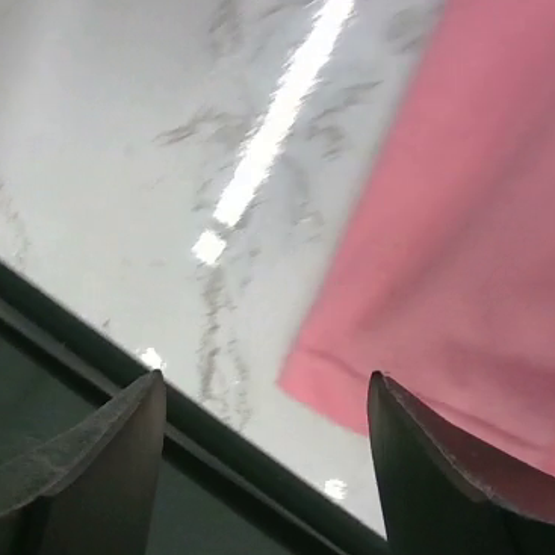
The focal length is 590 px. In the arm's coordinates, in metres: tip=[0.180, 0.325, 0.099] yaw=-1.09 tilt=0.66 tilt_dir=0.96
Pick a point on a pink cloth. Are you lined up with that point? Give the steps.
Pink cloth: pixel (545, 268)
Spot straight below the gripper: (340, 300)
Error right in the picture ~ 0.069 m
Error up in the picture ~ 0.018 m
Picture right, in the arm's axes = (cos(yaw), sin(yaw)) = (cos(-1.09), sin(-1.09)) = (0.462, -0.887)
Picture up, in the arm's axes = (-sin(yaw), cos(yaw)) = (0.887, 0.462)
Move = error right * picture right + error up * picture up = 0.069 * (0.462, -0.887) + 0.018 * (0.887, 0.462) = (0.048, -0.053) m
New position = tip + move = (0.180, 0.325) + (0.048, -0.053) = (0.228, 0.272) m
Length of the move = sqrt(0.048**2 + (-0.053)**2) = 0.072 m
Lined up (within 0.02 m)? 0.072 >= 0.02, so no
